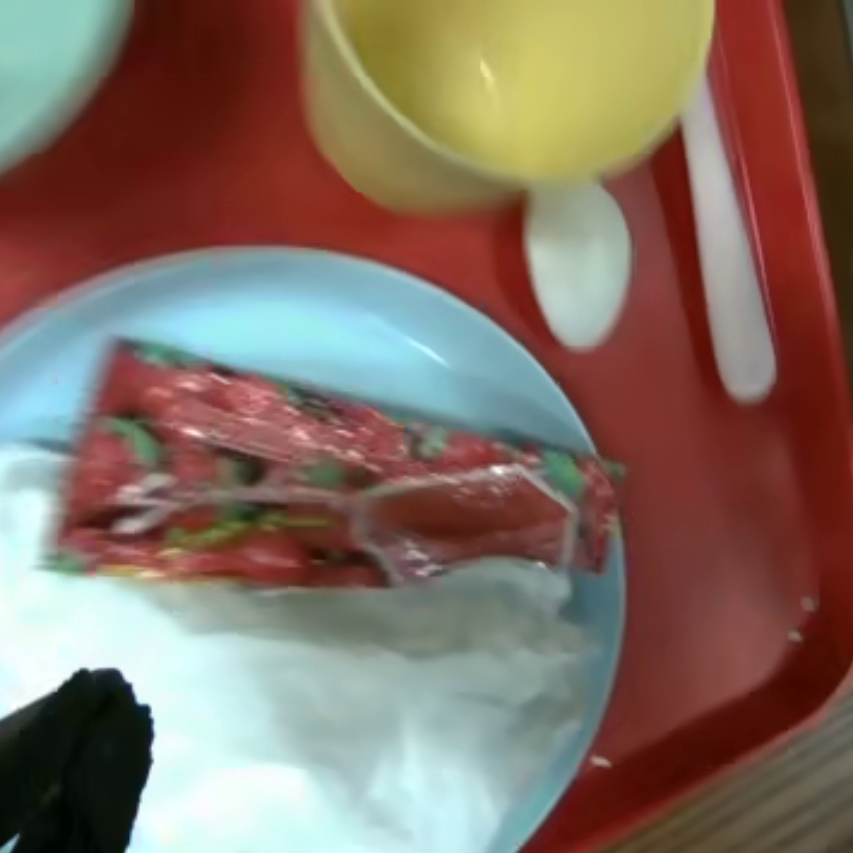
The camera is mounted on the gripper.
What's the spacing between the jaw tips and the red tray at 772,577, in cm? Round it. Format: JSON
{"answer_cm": 20}
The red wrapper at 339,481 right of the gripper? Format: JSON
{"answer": false}
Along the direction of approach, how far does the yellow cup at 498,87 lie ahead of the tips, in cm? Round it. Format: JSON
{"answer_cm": 17}
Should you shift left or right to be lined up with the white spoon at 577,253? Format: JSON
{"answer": "right"}
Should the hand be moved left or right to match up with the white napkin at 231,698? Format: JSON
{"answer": "left"}
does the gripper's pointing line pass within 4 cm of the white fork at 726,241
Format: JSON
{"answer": false}
